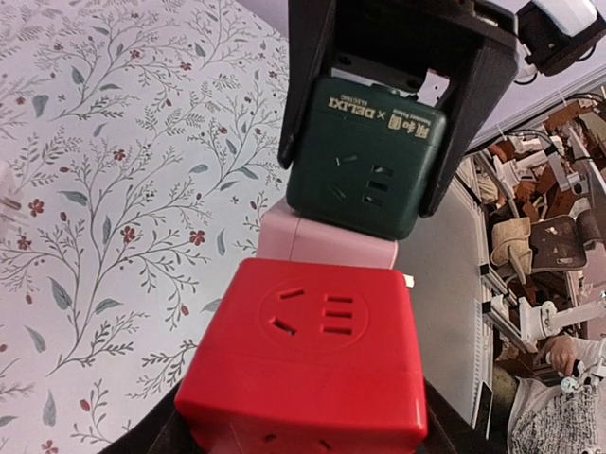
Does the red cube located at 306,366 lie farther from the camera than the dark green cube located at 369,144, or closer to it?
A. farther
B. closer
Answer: B.
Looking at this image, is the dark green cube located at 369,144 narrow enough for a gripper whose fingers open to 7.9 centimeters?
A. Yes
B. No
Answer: A.
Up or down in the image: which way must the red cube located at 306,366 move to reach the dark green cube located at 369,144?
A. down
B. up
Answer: B.
